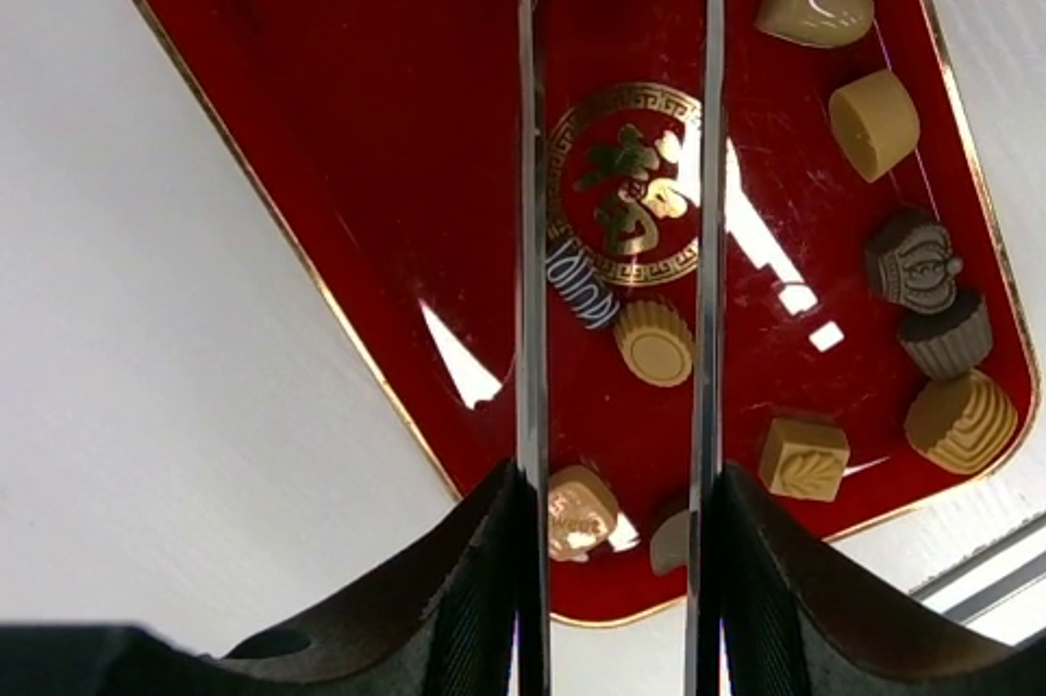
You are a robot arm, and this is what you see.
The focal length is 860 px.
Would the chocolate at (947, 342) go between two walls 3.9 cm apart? yes
